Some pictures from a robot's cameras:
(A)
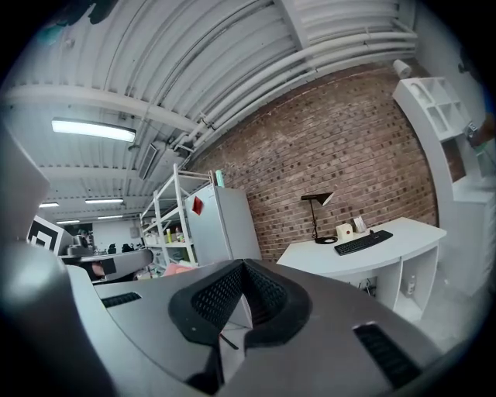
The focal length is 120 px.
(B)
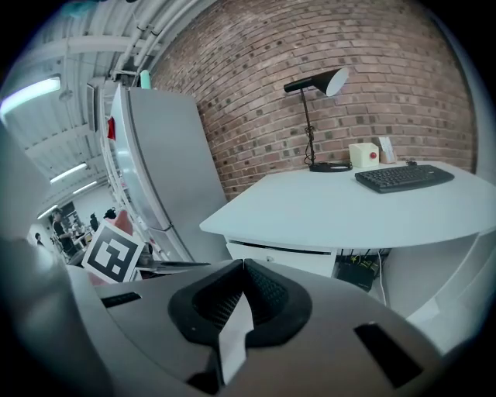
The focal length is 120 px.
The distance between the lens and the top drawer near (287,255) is 0.9 ft.
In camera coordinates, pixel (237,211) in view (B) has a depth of 1.1 ft.
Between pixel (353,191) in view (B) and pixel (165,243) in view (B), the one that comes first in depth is pixel (353,191) in view (B).
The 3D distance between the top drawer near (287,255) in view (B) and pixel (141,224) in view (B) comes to 3.5 ft.
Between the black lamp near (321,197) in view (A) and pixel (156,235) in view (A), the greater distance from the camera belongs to pixel (156,235) in view (A).
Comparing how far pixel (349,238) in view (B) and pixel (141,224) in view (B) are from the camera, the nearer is pixel (349,238) in view (B).
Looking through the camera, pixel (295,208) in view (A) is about 3.8 ft away.
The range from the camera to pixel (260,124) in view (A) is 4.3 ft.
